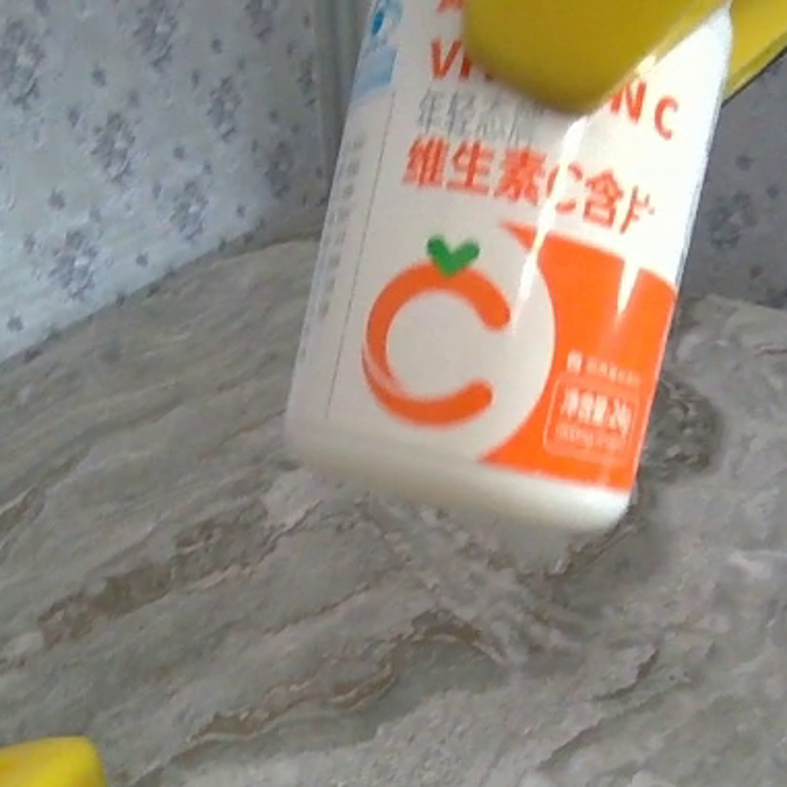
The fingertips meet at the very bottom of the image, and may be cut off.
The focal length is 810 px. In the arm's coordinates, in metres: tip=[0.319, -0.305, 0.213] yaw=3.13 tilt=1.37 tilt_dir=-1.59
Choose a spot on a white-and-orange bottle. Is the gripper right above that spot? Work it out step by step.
White-and-orange bottle: at (498, 294)
Spot straight below the gripper: below the image
Offset right in the image ≈ 0.004 m
Offset up in the image ≈ 0.023 m
Image right, in the arm's axes = (cos(yaw), sin(yaw)) = (cos(3.13), sin(3.13)) = (-1.000, 0.012)
Image up, in the arm's axes = (-sin(yaw), cos(yaw)) = (-0.012, -1.000)
Move = offset right · image right + offset up · image up = 0.004 · (-1.000, 0.012) + 0.023 · (-0.012, -1.000) = (-0.004, -0.023) m
Target = tip + move = (0.319, -0.305) + (-0.004, -0.023) = (0.315, -0.328) m
Length of the move = √((-0.004)² + (-0.023)²) = 0.023 m
Lined up (within 0.02 m)? 0.023 ≥ 0.02, so no
